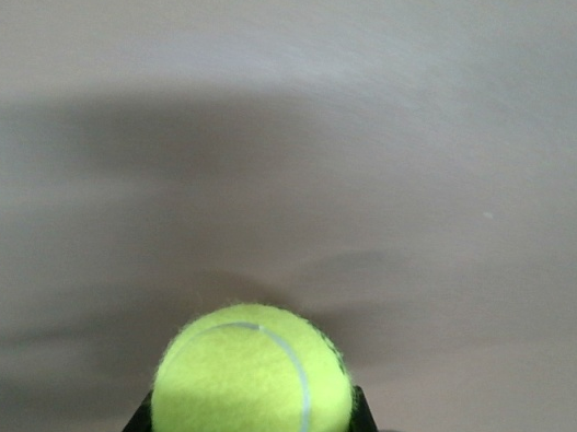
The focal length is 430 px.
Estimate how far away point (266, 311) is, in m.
0.136
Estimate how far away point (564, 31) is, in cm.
16.1
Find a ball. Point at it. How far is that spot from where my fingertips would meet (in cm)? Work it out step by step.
Where the fingertips would meet: pixel (256, 405), depth ≈ 16.4 cm
Ball: pixel (251, 408), depth ≈ 11.3 cm
Forward = object depth − fingertip depth = 11.3 − 16.4 = -5.1 cm
Right of the fingertips ≈ 0.2 cm
Down from the fingertips ≈ -1.8 cm
Total distance = √(forward² + right² + down²) = √((-5.1)² + 0.2² + (-1.8)²) = 5.4 cm
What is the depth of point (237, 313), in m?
0.136
